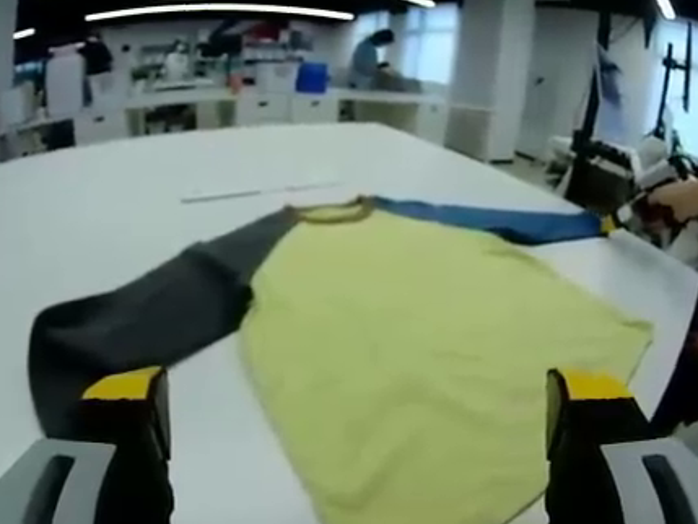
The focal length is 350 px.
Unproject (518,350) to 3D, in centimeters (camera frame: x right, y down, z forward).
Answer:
(14.3, 7.8, 26.3)

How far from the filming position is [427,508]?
6.01 inches

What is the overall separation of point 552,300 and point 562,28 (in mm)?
4824

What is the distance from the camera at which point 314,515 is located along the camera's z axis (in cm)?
14.8

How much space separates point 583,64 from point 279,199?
4544 mm

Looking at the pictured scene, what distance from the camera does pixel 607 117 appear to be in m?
0.650

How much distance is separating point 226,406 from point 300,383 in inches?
2.12

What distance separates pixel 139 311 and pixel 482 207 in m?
0.525

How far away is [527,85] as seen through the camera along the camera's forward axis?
12.536 feet

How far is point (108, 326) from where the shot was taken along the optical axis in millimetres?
237

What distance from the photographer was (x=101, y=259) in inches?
13.08

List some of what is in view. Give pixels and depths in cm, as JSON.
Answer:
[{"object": "garment", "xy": [423, 350], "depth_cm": 26.5}, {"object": "marked strip", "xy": [269, 189], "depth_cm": 55.6}]

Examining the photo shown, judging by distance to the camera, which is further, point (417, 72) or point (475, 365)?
point (417, 72)

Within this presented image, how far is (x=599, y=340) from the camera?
0.268 m

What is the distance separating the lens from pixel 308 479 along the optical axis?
168 millimetres

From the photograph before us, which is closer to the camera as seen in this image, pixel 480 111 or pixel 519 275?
pixel 519 275

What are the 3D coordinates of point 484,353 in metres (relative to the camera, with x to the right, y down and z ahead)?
(0.110, 0.077, 0.262)

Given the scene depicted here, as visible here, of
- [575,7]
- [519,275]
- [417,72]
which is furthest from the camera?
[417,72]
